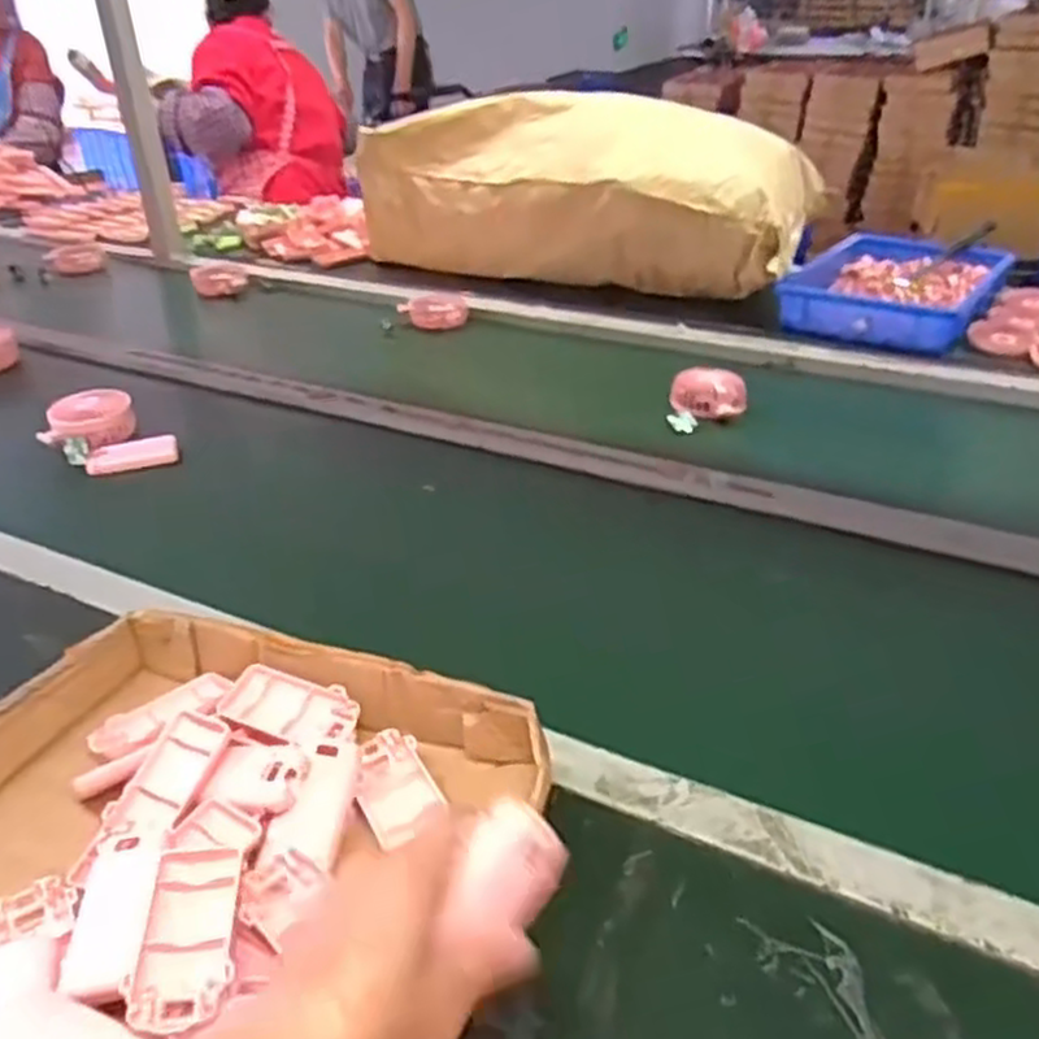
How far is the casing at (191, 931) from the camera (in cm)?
47.6
